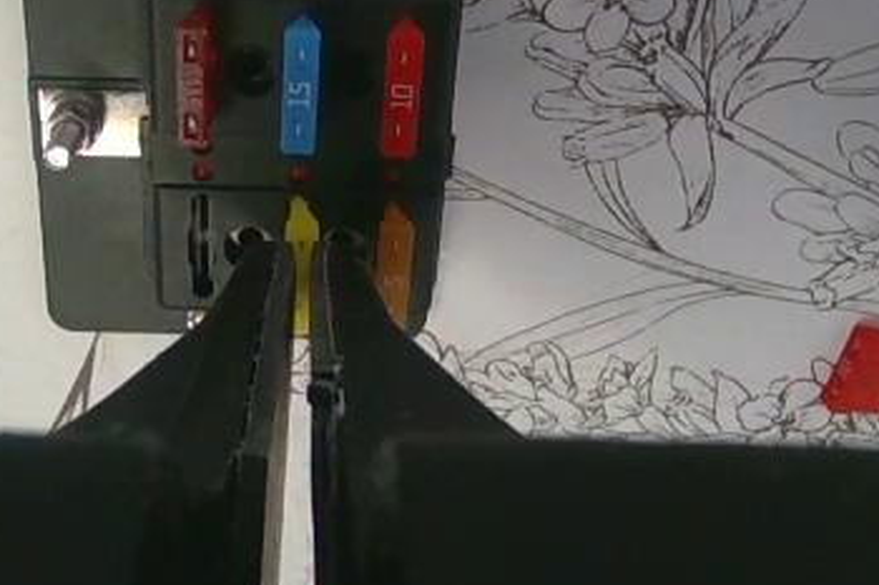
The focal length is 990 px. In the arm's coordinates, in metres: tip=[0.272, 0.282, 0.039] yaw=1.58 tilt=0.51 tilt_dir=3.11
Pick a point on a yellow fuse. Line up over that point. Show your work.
Yellow fuse: at (300, 222)
Going straight down, the gripper lands at: (275, 232)
Error right in the picture ≈ 0.004 m
Error up in the picture ≈ 0.003 m
Picture right, in the arm's axes = (cos(yaw), sin(yaw)) = (cos(1.58), sin(1.58)) = (-0.009, 1.000)
Picture up, in the arm's axes = (-sin(yaw), cos(yaw)) = (-1.000, -0.009)
Move = error right × picture right + error up × picture up = 0.004 × (-0.009, 1.000) + 0.003 × (-1.000, -0.009) = (-0.003, 0.004) m
Goal = tip + move = (0.272, 0.282) + (-0.003, 0.004) = (0.269, 0.286) m
Distance to move = √((-0.003)² + 0.004²) = 0.005 m
Lined up before the move (within 0.02 m)? 0.005 < 0.02, so yes
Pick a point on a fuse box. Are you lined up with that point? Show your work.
Fuse box: at (244, 26)
Going straight down, the gripper lands at: (275, 232)
Error right in the picture ≈ -0.004 m
Error up in the picture ≈ 0.034 m
Picture right, in the arm's axes = (cos(yaw), sin(yaw)) = (cos(1.58), sin(1.58)) = (-0.009, 1.000)
Picture up, in the arm's axes = (-sin(yaw), cos(yaw)) = (-1.000, -0.009)
Move = error right × picture right + error up × picture up = -0.004 × (-0.009, 1.000) + 0.034 × (-1.000, -0.009) = (-0.034, -0.004) m
Goal = tip + move = (0.272, 0.282) + (-0.034, -0.004) = (0.238, 0.278) m
Distance to move = √((-0.034)² + (-0.004)²) = 0.034 m
Lined up (within 0.02 m)? 0.034 ≥ 0.02, so no
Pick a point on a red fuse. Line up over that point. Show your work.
Red fuse: at (875, 360)
Going straight down, the gripper lands at: (275, 232)
Error right in the picture ≈ 0.117 m
Error up in the picture ≈ -0.038 m
Picture right, in the arm's axes = (cos(yaw), sin(yaw)) = (cos(1.58), sin(1.58)) = (-0.009, 1.000)
Picture up, in the arm's axes = (-sin(yaw), cos(yaw)) = (-1.000, -0.009)
Move = error right × picture right + error up × picture up = 0.117 × (-0.009, 1.000) + (-0.038) × (-1.000, -0.009) = (0.037, 0.117) m
Goal = tip + move = (0.272, 0.282) + (0.037, 0.117) = (0.309, 0.399) m
Distance to move = √(0.037² + 0.117²) = 0.123 m
Lined up before the move (within 0.02 m)? 0.123 ≥ 0.02, so no
